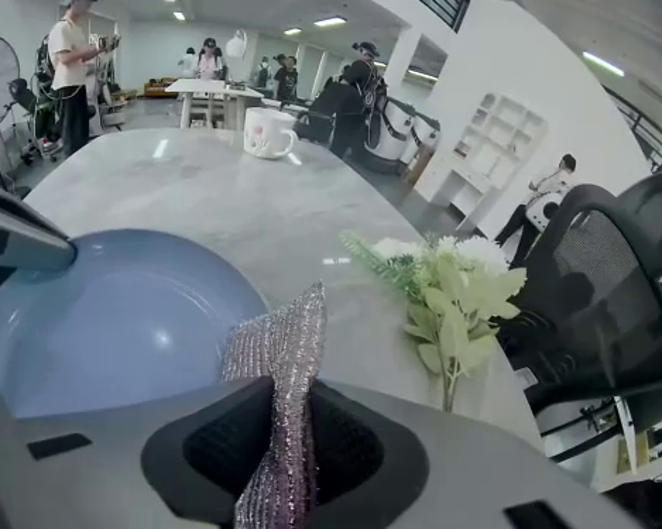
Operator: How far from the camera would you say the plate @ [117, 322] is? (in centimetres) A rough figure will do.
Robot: About 11 centimetres.
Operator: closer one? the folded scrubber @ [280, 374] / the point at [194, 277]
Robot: The folded scrubber @ [280, 374].
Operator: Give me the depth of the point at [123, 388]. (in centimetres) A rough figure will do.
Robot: About 9 centimetres.
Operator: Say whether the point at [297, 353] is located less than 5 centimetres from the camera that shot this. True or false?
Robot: False.
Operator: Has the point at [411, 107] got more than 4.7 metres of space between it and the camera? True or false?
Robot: False.
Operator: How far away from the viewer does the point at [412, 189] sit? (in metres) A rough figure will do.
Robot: About 3.27 metres.
